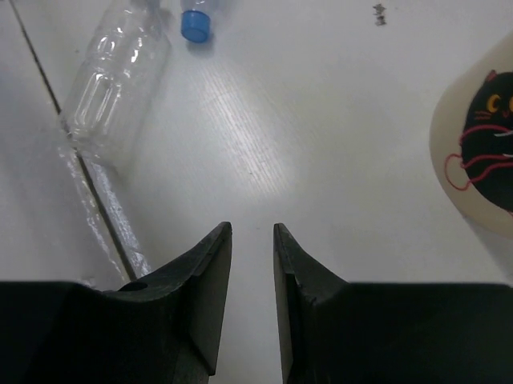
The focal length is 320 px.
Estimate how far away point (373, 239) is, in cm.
32.5
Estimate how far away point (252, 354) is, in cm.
30.9
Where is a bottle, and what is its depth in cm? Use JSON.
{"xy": [106, 106], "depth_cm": 36.0}
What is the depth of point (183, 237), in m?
0.33
